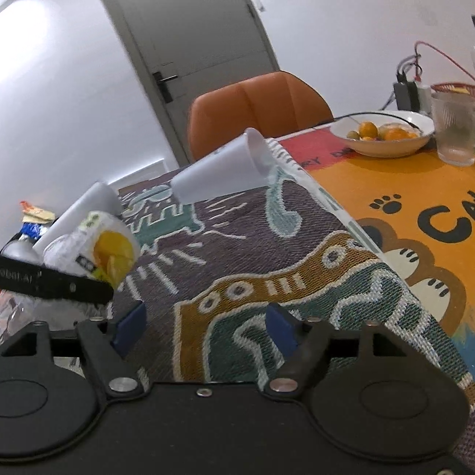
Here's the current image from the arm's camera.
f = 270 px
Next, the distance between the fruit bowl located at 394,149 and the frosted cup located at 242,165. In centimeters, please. 23.7 centimeters or so.
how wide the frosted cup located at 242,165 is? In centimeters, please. About 6.6 centimeters.
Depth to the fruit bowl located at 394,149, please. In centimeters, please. That's 31.4 centimeters.
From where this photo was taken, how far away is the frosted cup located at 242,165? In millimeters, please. It's 345 millimeters away.
